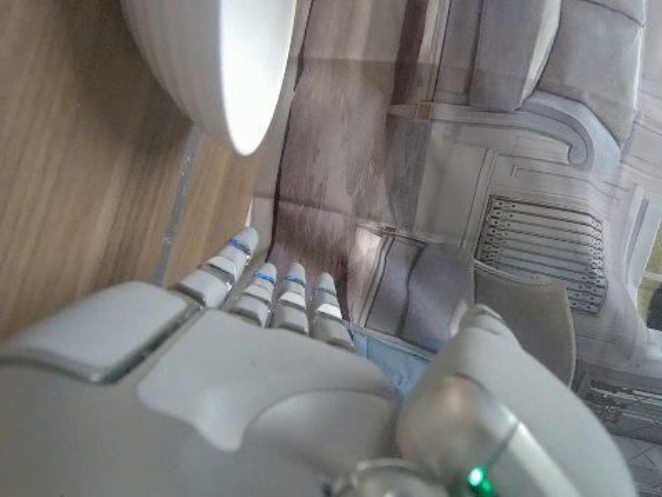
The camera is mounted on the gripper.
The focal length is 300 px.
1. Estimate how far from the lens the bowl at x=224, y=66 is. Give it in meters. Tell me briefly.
About 0.125 m.
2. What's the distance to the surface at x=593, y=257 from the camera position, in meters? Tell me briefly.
The camera is 0.441 m from the surface at x=593, y=257.
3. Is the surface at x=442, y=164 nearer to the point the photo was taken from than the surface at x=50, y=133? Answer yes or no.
no
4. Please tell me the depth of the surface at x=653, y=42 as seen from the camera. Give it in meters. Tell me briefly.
Around 0.483 m.
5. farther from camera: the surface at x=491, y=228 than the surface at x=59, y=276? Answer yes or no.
yes
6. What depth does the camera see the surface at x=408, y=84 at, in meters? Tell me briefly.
The surface at x=408, y=84 sits about 0.497 m away.
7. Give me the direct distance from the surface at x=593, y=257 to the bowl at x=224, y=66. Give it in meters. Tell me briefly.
Roughly 0.540 m in a straight line.
